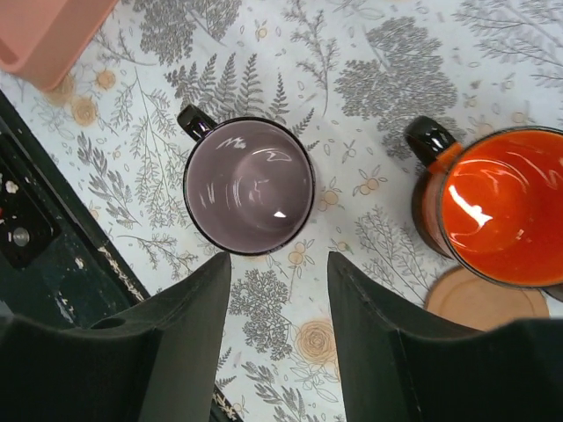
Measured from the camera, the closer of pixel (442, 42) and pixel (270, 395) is pixel (442, 42).
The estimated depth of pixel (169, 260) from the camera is 332 millimetres.
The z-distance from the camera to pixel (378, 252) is 291 millimetres.
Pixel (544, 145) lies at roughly 189 millimetres from the camera.
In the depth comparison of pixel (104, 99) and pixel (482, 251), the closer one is pixel (482, 251).
